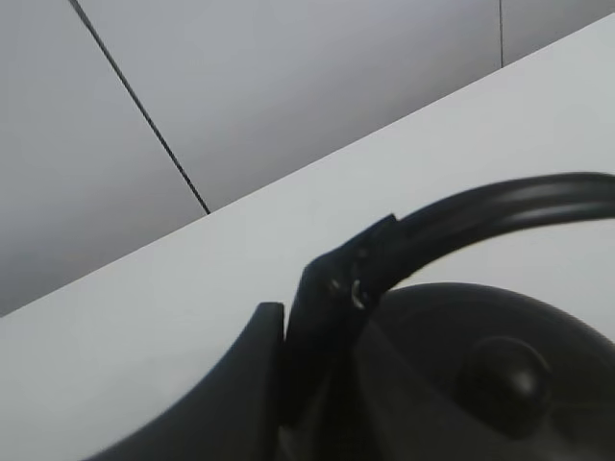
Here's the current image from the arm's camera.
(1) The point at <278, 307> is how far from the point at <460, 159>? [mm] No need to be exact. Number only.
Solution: 345
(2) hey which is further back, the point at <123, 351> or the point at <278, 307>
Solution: point at <123, 351>
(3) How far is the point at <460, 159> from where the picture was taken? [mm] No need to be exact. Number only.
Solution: 419
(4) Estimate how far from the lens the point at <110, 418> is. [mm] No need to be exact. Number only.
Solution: 353
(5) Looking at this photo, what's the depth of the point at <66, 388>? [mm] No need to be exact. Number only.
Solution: 388
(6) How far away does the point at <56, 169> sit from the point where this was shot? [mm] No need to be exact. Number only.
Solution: 436
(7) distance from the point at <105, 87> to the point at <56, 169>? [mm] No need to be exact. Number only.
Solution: 92
